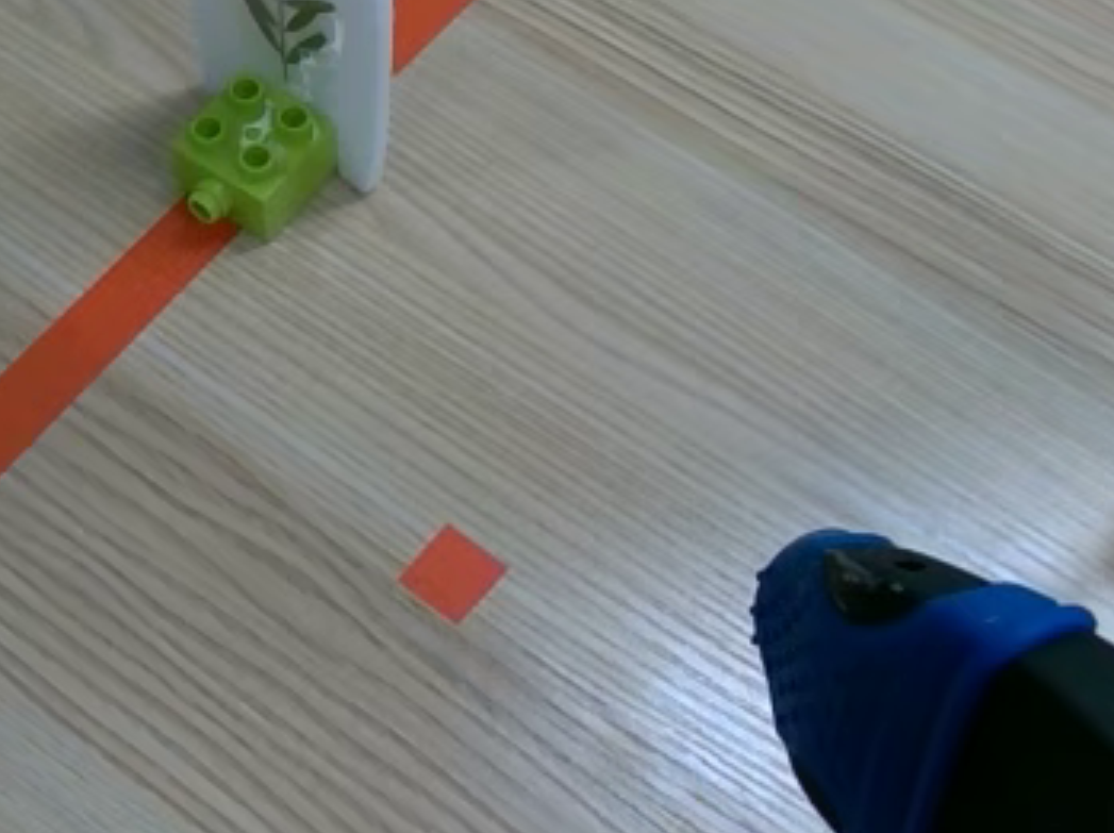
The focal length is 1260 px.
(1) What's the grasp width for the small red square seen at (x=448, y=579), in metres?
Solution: 0.020
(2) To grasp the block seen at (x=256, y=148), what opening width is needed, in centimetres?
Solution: 3.7
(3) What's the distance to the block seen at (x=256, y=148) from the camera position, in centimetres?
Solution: 34.0
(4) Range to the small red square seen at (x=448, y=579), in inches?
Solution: 12.6
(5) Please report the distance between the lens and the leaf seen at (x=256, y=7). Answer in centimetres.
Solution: 31.8
